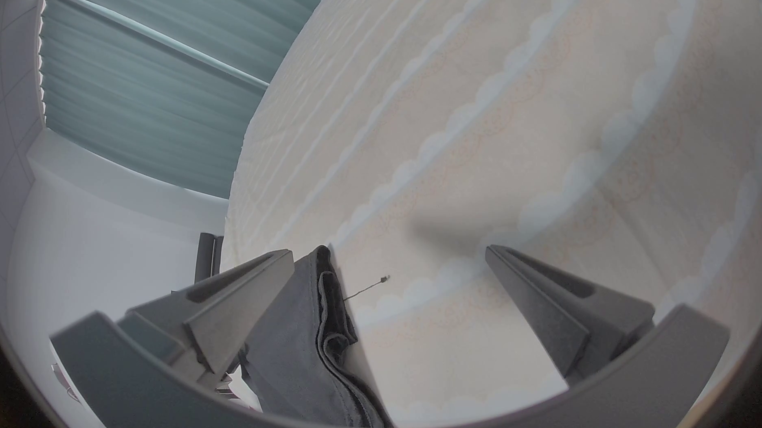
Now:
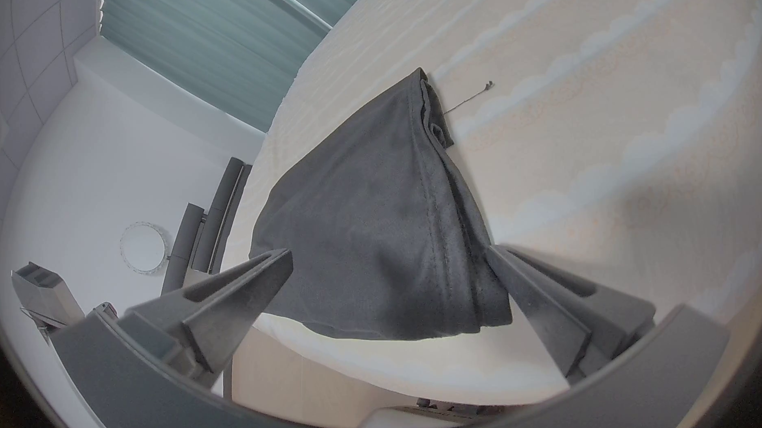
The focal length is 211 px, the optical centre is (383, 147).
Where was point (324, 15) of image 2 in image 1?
[256, 72]
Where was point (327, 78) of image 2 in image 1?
[263, 171]
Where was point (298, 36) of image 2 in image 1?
[236, 97]
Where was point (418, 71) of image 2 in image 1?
[321, 237]
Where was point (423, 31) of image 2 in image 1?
[328, 149]
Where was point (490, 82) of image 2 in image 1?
[385, 277]
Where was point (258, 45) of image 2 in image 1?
[199, 115]
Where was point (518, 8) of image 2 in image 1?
[412, 150]
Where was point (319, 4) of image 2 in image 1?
[250, 63]
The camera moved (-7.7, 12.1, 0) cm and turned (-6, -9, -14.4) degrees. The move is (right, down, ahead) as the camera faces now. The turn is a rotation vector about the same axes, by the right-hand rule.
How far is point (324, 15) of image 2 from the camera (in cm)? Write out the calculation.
Match in image 1: (256, 72)
Lens distortion: too large to triangulate
Depth ≈ 143.6 cm
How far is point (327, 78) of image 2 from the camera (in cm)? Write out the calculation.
Match in image 1: (263, 171)
Lens distortion: too large to triangulate
Depth ≈ 53.8 cm
